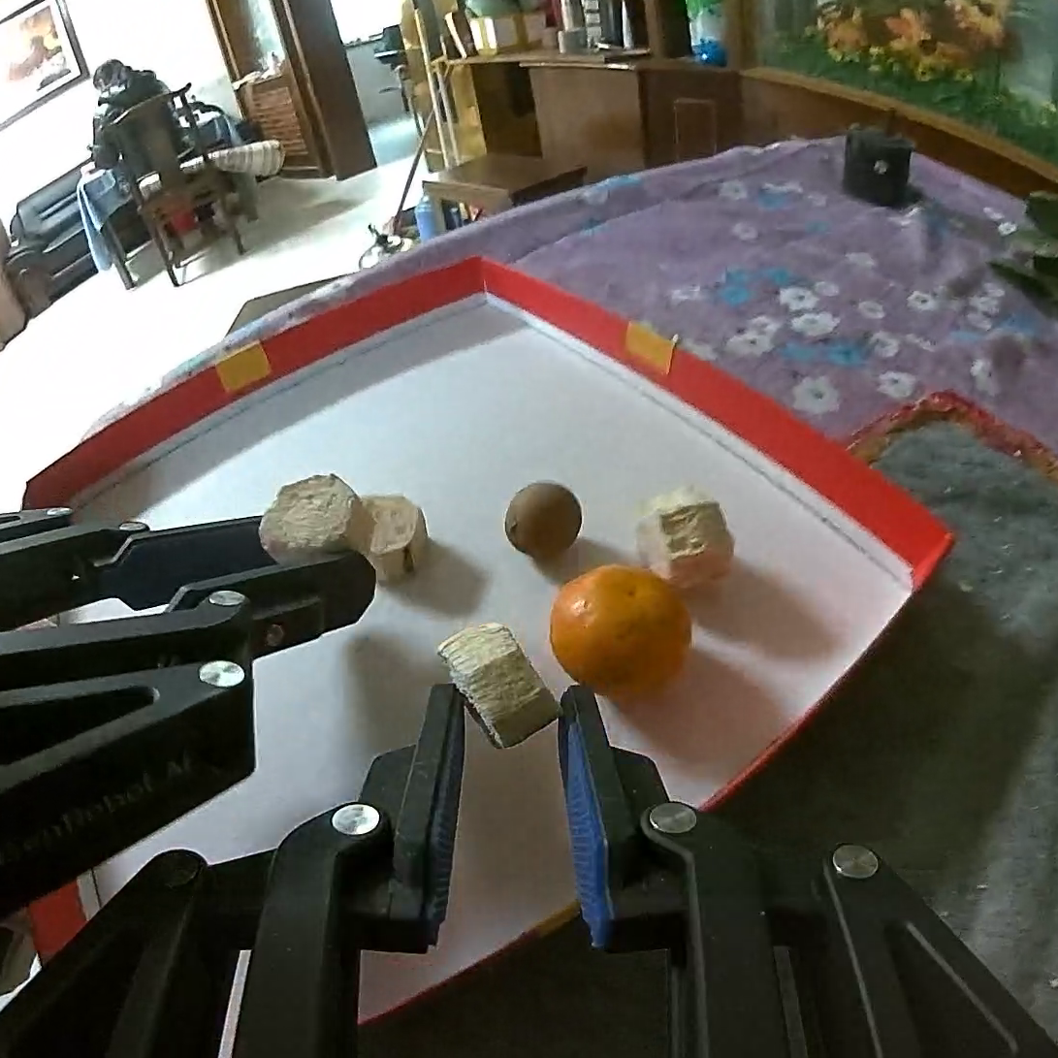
Query: Viewing this photo on a small screen that starts at the top and scrolls down, which of the smaller pale block seen at <513, 706> or the brown round fruit seen at <540, 514> comes into view first?
A) the brown round fruit
B) the smaller pale block
Result: A
Query: If you read the image row by row starting at the top edge, which of the brown round fruit seen at <540, 514> or the smaller pale block seen at <513, 706> comes up first?
A) the smaller pale block
B) the brown round fruit
Result: B
